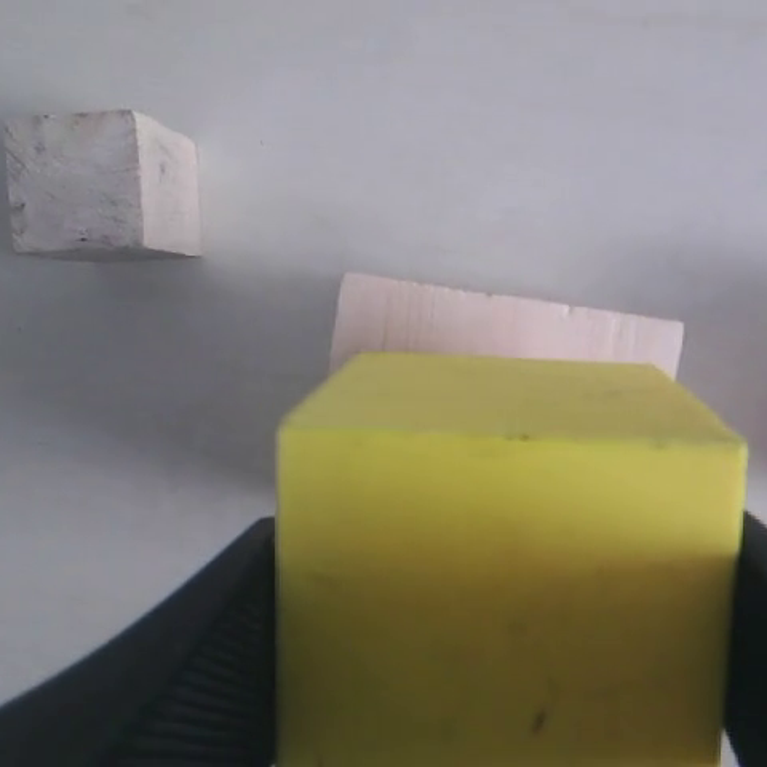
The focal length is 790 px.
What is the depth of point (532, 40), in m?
0.254
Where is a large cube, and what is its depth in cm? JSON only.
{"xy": [500, 328], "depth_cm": 18.0}
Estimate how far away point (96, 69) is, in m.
0.263
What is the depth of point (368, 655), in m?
0.095
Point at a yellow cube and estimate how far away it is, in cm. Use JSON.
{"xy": [508, 545], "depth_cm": 9.4}
